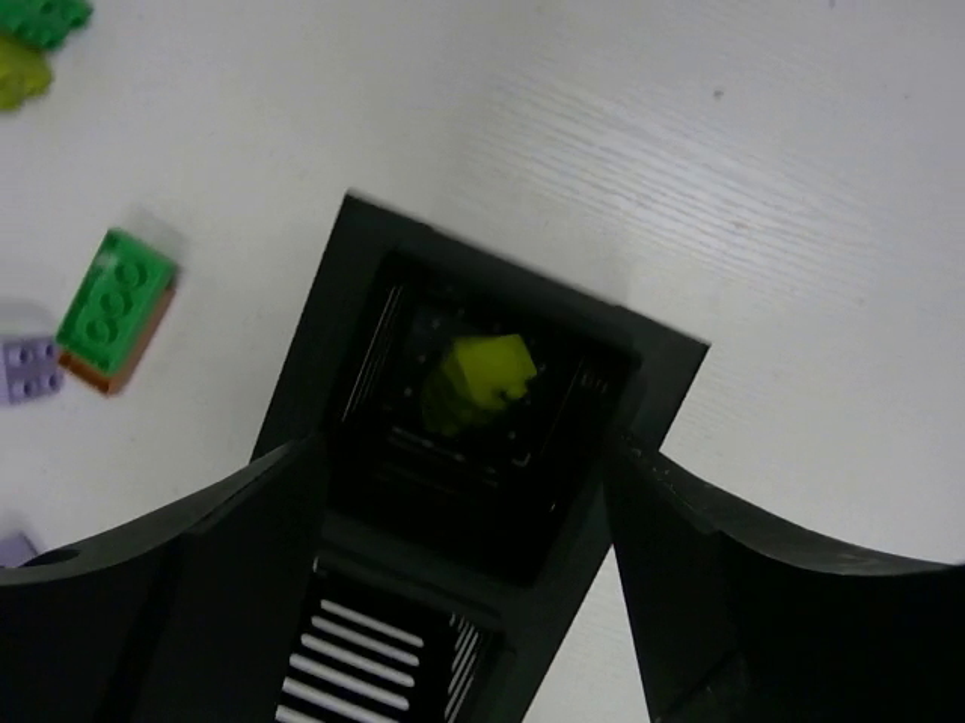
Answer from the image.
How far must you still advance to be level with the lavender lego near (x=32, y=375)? 10.3 centimetres
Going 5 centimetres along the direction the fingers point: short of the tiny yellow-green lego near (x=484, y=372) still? yes
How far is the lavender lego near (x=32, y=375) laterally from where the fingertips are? left by 21.8 centimetres
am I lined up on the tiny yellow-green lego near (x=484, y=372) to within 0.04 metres no
